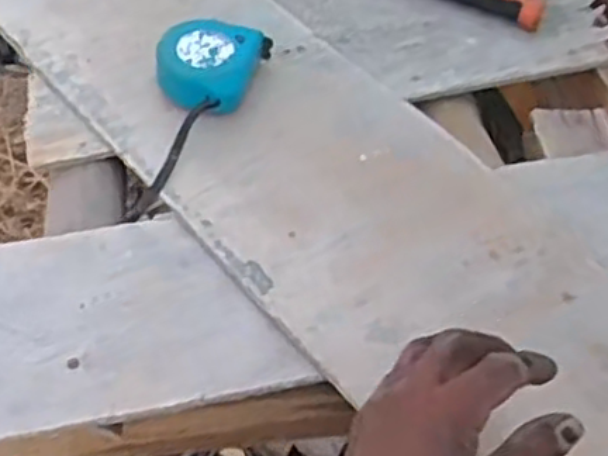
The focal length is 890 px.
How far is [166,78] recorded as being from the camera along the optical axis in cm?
68.1

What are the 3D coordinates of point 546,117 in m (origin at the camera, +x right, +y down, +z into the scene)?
(0.201, -0.093, 0.754)

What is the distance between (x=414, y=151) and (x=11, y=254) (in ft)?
0.988

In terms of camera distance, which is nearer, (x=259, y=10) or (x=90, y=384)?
(x=90, y=384)

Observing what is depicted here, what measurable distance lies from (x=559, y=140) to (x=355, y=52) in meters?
0.183

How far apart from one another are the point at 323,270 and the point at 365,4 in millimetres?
315

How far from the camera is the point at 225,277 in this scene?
0.608 metres

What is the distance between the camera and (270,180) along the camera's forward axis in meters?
0.655

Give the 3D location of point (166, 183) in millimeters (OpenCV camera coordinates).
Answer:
(-100, -32, 644)

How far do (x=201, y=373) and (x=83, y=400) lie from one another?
0.245 feet

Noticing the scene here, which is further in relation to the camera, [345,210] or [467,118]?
[467,118]

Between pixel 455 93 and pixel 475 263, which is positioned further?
pixel 455 93

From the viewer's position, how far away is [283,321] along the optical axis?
0.581 metres

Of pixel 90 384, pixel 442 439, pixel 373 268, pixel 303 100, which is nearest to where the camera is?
pixel 442 439

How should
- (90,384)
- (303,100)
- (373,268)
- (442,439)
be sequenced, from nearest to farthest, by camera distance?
(442,439)
(90,384)
(373,268)
(303,100)

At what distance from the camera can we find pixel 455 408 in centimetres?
43.4

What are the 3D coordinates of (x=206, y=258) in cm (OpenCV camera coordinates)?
(-6.8, 2.1, 61.6)

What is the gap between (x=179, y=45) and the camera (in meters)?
0.683

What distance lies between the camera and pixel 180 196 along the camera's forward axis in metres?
0.639

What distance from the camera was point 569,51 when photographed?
2.518 ft

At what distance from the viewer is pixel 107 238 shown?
621mm

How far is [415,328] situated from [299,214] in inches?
4.60

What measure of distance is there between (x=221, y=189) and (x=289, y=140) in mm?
73
